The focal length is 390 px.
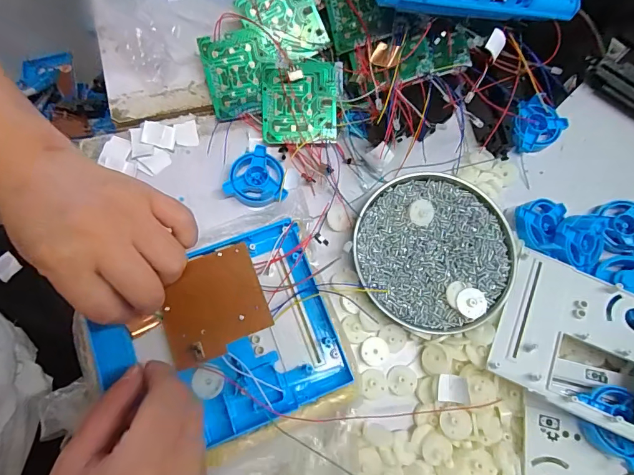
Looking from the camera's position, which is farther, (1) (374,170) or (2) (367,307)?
(1) (374,170)

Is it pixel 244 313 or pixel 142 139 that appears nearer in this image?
pixel 244 313

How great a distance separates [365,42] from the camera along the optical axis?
34.9cm

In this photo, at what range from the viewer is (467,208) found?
341 millimetres

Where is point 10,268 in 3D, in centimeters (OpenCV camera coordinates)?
(-29.2, 3.0, 36.8)

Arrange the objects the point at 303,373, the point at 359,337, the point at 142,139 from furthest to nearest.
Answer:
the point at 142,139 → the point at 359,337 → the point at 303,373

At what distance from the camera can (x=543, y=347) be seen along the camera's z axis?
30.2cm

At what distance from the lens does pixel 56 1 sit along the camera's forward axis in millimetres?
880

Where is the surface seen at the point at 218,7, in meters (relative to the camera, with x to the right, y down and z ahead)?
(-0.101, -0.236, 0.394)

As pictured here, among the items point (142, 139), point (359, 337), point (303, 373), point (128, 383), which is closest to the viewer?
point (128, 383)

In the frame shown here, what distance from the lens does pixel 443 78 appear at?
0.336 m

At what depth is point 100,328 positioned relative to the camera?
0.918 feet

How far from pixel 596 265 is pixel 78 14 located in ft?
3.671

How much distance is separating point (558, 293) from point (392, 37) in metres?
0.264

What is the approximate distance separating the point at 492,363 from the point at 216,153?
0.974 ft

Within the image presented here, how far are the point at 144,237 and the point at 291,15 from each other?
260 millimetres

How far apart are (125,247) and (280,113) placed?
19.4 centimetres

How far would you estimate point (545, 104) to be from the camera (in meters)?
0.372

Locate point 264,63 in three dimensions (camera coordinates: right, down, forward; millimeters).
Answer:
(-48, -160, 353)

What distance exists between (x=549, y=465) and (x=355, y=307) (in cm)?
18.3

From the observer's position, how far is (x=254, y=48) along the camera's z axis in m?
0.351

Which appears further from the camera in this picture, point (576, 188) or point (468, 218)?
point (576, 188)

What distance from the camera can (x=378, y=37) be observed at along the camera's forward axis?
13.63 inches
